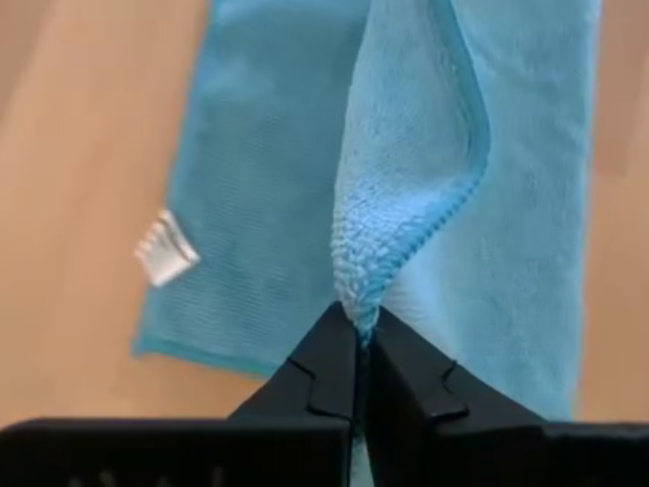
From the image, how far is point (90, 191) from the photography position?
0.206 meters

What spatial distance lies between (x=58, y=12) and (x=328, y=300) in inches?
6.98

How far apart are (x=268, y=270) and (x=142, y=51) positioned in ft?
0.376

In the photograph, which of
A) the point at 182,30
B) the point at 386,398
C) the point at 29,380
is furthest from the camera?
the point at 182,30

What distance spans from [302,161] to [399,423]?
0.533 ft

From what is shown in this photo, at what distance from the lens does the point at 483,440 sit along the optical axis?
4.5cm

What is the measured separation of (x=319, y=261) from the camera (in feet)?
0.703

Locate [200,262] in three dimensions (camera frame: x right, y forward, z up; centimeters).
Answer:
(-5.4, 20.8, -0.8)

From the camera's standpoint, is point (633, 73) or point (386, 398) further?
point (633, 73)

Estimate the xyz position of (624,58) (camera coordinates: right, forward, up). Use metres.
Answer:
(0.152, 0.245, 0.094)

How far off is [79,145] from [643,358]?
277mm

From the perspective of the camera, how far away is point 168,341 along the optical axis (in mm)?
204

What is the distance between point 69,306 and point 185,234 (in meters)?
0.057

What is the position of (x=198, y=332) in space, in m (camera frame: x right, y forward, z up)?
(-0.054, 0.205, -0.038)

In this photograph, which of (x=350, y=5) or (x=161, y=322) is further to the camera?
(x=350, y=5)

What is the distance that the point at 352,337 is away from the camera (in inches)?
3.36

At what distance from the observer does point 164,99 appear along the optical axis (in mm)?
214

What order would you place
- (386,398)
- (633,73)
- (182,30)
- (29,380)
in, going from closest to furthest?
1. (386,398)
2. (29,380)
3. (182,30)
4. (633,73)

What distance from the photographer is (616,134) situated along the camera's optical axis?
240mm

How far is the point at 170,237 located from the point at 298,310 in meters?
0.064

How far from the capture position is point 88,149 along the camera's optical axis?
208 millimetres

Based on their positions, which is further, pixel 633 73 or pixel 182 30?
pixel 633 73

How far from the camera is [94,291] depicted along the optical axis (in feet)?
0.663
